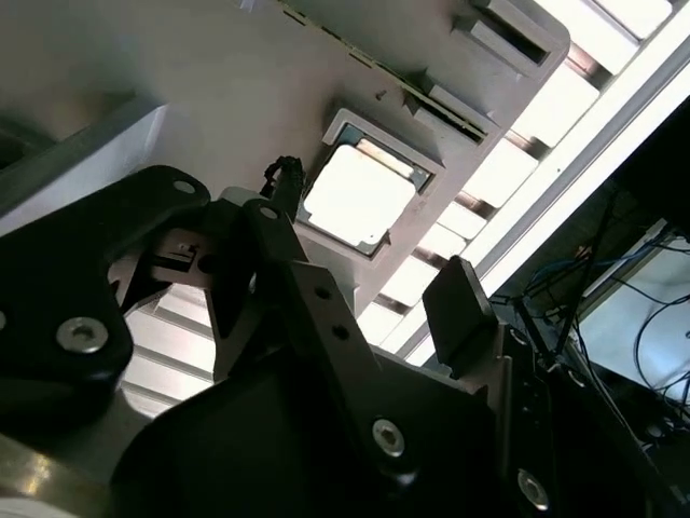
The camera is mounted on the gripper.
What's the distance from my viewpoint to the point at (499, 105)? 7.6 inches.
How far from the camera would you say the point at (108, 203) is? 3.6 inches.
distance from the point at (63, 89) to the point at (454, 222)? 7.9 inches.
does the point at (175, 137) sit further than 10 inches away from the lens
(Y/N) N.
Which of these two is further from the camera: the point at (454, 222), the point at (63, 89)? The point at (454, 222).
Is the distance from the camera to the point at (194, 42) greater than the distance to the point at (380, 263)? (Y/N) N.
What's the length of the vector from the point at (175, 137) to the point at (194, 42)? 1.7 inches.
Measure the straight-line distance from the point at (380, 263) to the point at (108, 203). 6.5 inches.
